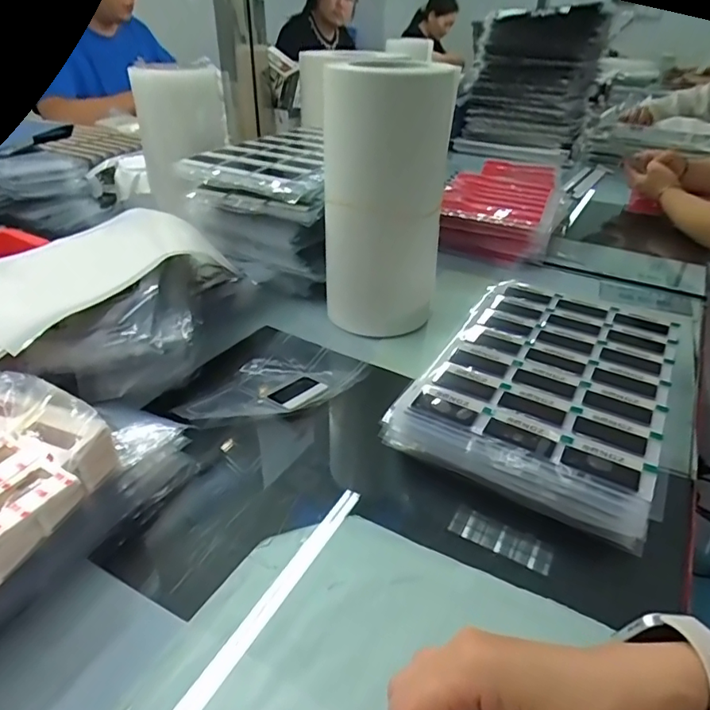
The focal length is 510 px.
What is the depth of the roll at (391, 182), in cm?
55.5
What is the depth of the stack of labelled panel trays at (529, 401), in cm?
48.9
